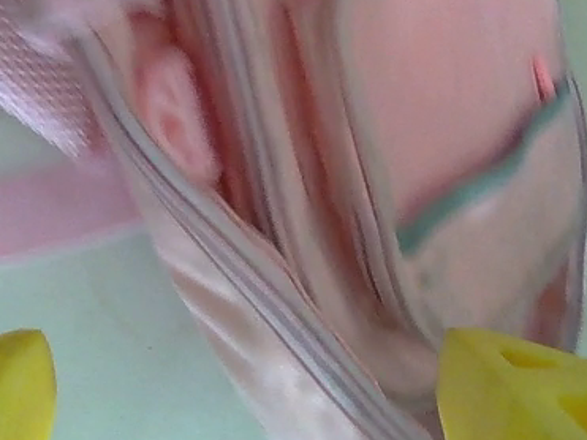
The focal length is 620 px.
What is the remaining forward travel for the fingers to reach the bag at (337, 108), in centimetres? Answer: 9.0 cm
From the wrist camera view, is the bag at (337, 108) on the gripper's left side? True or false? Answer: false
